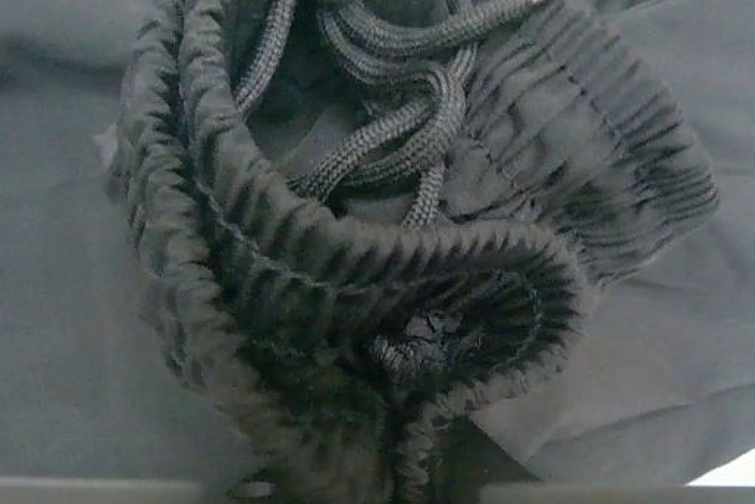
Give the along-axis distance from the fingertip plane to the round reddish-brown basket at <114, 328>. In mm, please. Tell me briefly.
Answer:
I can't find the round reddish-brown basket in this picture.
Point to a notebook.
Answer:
I can't see the notebook here.
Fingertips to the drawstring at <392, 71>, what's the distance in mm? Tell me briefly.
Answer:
Looks like 75 mm.
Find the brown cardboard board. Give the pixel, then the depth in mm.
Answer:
I can't answer that: there isn't a brown cardboard board in the photo.
